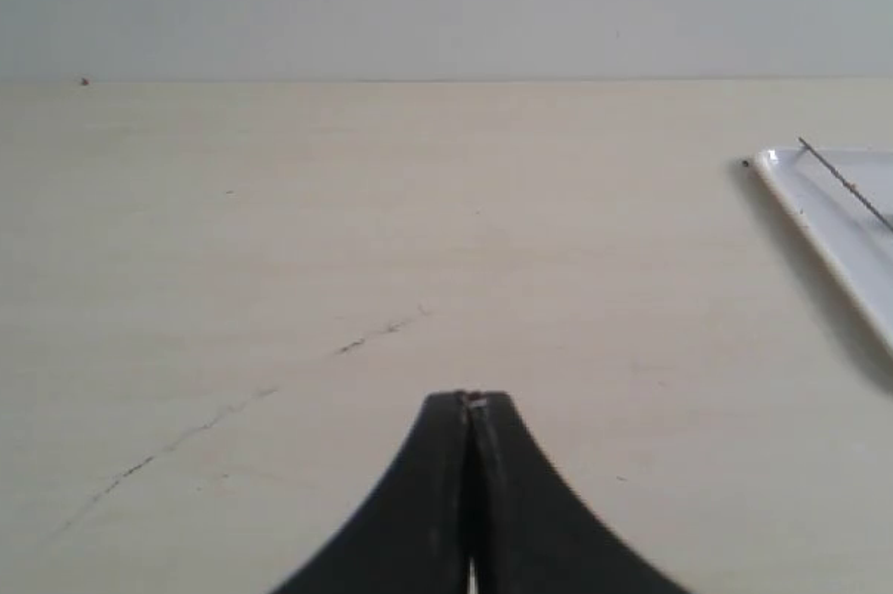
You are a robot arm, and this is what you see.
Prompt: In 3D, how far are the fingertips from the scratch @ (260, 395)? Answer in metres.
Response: 0.252 m.

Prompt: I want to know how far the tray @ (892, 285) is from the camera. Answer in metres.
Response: 0.429 m.

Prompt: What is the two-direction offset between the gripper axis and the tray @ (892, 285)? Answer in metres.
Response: Right 0.250 m and down 0.097 m.

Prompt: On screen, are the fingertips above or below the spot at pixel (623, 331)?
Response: Below.

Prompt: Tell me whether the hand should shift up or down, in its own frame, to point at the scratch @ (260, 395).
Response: Down.

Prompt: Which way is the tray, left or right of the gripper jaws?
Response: Right.

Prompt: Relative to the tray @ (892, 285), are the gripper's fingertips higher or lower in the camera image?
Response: Lower.

